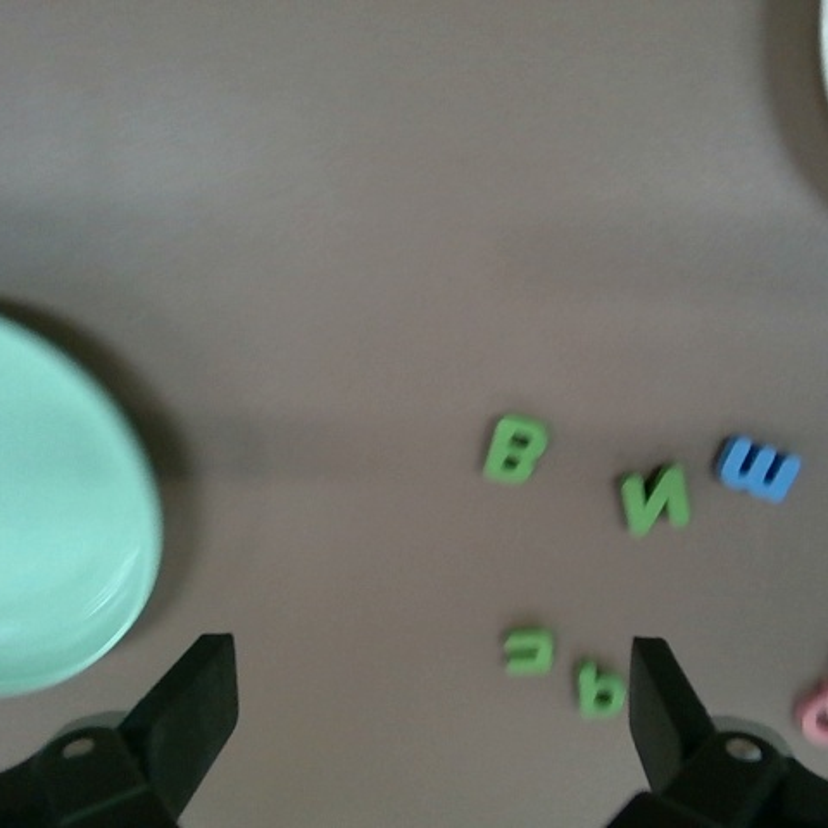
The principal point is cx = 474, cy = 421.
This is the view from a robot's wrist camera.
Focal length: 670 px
State the position of the green letter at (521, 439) relative to the fingertips of the gripper as x, y, z values in inches, with the camera axes being x right, y down, z forward.
(1.3, -2.1, 6.4)
